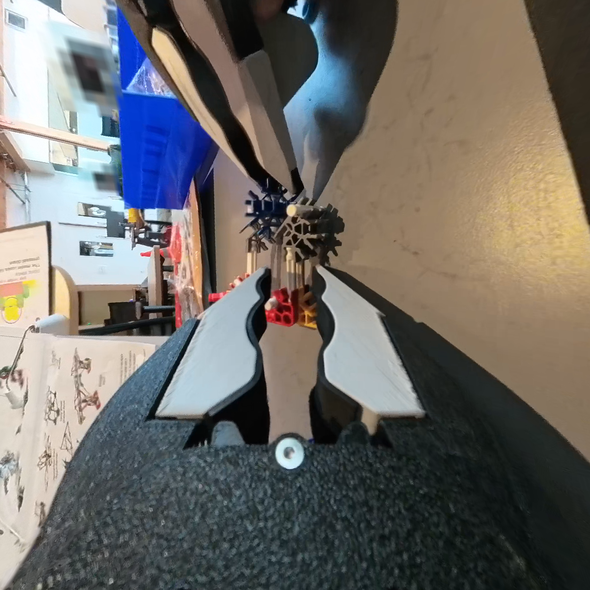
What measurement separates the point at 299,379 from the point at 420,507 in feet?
0.446

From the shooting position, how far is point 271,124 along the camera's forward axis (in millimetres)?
119

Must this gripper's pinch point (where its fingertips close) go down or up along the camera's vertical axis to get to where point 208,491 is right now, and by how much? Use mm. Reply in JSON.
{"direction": "down", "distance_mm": 52}

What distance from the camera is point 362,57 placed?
0.123 meters

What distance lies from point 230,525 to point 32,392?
0.309 metres

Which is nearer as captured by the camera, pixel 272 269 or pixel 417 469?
pixel 417 469

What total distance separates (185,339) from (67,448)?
22.1 centimetres

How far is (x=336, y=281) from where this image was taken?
0.116 metres

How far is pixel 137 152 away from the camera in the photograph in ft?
1.073

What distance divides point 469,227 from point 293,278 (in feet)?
0.286

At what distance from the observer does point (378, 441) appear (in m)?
0.064

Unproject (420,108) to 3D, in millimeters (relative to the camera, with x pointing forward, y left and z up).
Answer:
(100, -50, 75)

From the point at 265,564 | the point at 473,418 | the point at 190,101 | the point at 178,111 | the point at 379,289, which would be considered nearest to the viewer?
the point at 265,564

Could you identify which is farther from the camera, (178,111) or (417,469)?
(178,111)

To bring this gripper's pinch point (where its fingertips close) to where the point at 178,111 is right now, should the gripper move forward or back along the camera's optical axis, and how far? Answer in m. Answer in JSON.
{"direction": "forward", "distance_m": 0.124}

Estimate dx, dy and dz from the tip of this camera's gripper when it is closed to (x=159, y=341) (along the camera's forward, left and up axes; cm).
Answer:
(10.0, 13.8, -6.2)

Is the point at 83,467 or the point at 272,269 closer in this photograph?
the point at 83,467

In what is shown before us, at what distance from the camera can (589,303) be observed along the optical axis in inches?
2.54

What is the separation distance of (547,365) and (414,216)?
0.066m

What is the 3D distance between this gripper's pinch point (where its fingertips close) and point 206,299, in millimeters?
222

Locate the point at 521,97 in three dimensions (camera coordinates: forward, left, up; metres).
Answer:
(0.074, -0.068, 0.059)

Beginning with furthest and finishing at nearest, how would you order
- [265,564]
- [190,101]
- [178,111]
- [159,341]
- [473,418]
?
[178,111]
[159,341]
[190,101]
[473,418]
[265,564]

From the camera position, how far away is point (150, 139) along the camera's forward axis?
12.19 inches

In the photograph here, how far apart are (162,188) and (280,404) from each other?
0.415 meters

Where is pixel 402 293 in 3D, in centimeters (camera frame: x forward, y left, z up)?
(10.9, -4.7, 0.1)

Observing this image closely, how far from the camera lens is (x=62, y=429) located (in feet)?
0.677

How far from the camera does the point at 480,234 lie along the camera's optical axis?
0.275 feet
